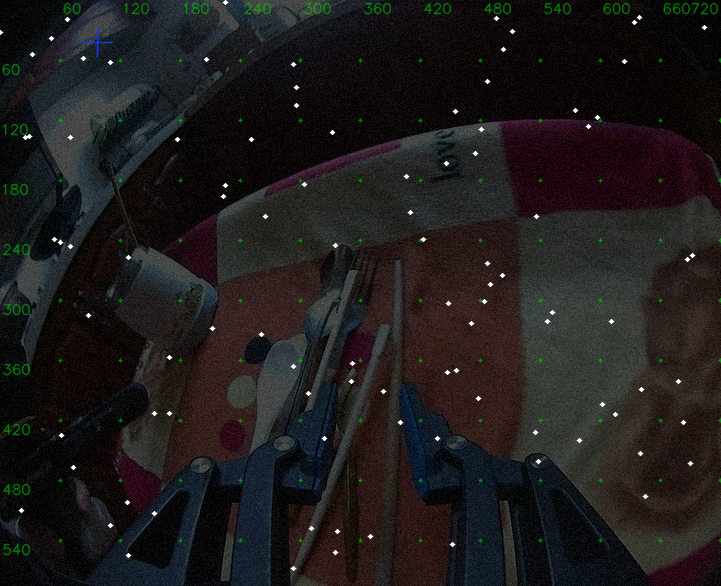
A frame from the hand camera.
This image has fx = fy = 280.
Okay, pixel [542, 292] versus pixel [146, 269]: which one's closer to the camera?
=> pixel [542, 292]
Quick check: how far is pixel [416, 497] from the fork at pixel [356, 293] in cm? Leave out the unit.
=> 14.6
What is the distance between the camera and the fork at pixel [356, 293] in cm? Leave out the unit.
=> 20.8
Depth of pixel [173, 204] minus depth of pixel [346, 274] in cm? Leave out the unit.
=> 55.2
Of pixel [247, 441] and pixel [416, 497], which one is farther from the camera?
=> pixel [247, 441]
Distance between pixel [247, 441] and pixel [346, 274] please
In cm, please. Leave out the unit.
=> 15.8
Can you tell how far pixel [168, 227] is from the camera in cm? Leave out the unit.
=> 76.1
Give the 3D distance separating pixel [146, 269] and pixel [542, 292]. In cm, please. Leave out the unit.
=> 35.6
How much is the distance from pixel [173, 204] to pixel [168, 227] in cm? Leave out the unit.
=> 9.0
